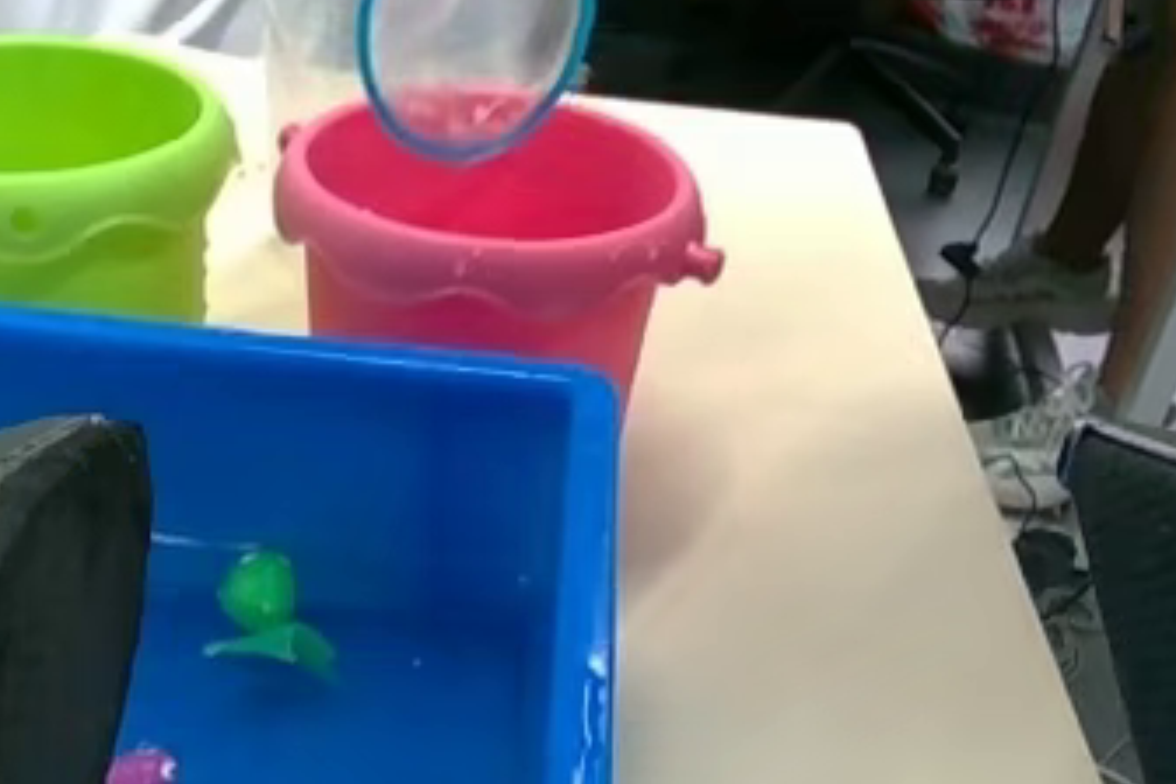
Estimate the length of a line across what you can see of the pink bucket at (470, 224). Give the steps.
Actual span ≈ 11.1 cm
Opposite edges: (279, 185), (714, 275)
Span in pixels = √((714 − 279)² + (275 − 185)²) = 444 px
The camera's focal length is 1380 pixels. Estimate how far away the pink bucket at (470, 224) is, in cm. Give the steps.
Depth = focal length × actual span ÷ span in pixels = 1380 × 11.1 ÷ 444 = 34.5 cm
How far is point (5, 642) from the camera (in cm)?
6.8
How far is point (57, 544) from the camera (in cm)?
7.7
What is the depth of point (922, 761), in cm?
32.1
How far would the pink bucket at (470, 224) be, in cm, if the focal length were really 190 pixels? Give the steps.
Depth = focal length × actual span ÷ span in pixels = 190 × 11.1 ÷ 444 = 4.8 cm
